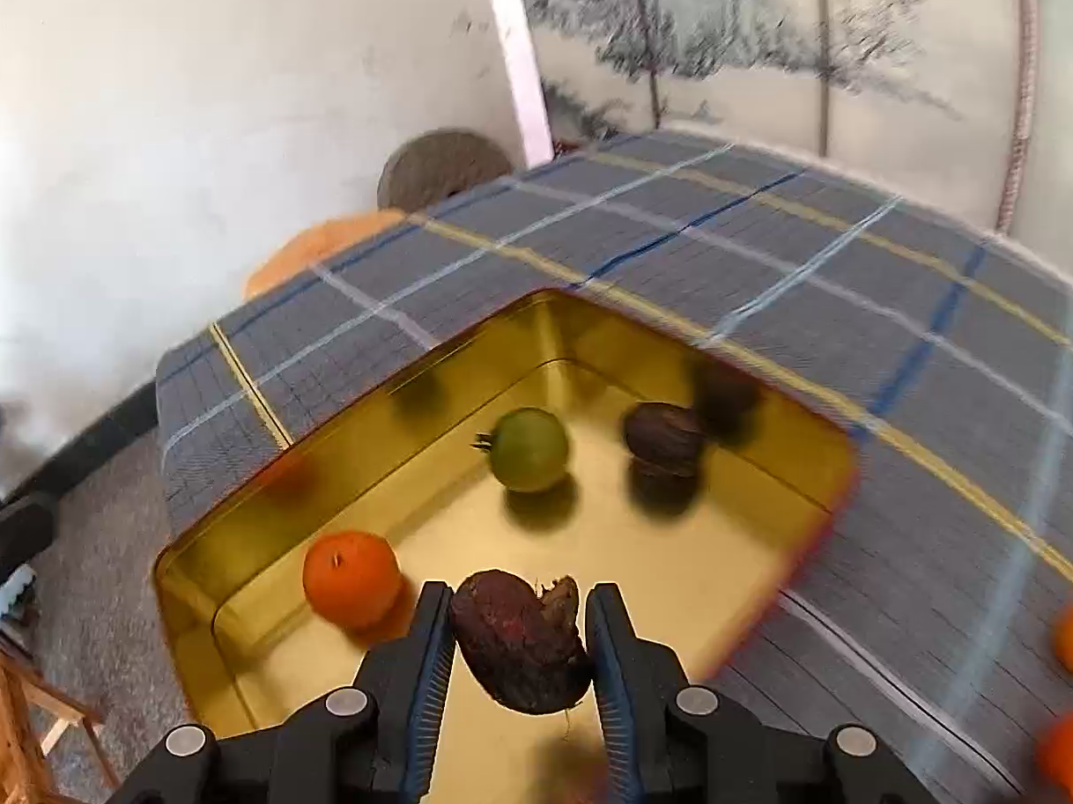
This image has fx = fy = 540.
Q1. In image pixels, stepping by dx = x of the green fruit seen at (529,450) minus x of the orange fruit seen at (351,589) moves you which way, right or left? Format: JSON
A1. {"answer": "right"}

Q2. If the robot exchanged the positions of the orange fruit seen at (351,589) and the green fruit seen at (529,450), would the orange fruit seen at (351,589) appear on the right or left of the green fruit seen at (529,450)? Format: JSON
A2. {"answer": "right"}

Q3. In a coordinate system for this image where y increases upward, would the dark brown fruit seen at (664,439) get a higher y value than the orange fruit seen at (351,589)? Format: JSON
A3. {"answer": "yes"}

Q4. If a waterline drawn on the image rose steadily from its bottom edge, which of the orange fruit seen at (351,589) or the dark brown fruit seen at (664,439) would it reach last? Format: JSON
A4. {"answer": "the dark brown fruit"}

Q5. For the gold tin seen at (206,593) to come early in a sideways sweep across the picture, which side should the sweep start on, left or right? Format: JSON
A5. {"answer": "left"}

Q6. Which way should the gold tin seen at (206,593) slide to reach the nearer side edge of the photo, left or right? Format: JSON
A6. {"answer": "left"}

